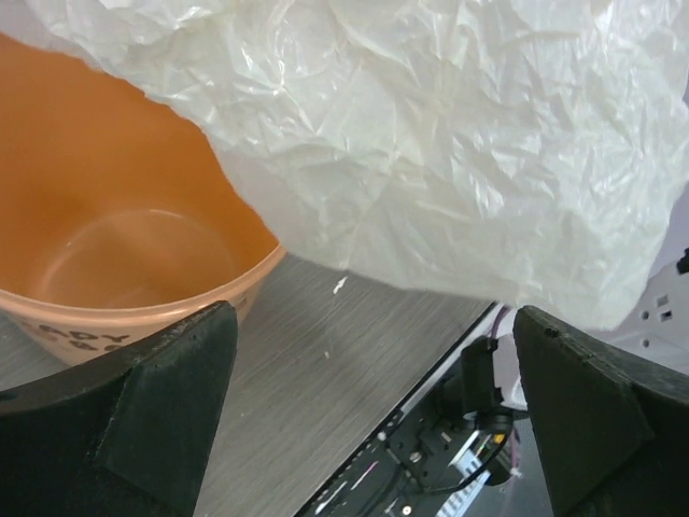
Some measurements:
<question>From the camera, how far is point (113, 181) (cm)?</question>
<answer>Looks like 49.5 centimeters.</answer>
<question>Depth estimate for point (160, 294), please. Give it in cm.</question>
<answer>Its depth is about 51.2 centimeters.</answer>
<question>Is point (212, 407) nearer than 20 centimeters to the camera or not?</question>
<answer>yep</answer>
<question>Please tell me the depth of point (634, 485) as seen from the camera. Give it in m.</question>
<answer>Roughly 0.075 meters.</answer>
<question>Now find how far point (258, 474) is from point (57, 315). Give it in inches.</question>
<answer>It's about 11.2 inches.</answer>
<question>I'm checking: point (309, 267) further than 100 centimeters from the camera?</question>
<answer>nope</answer>
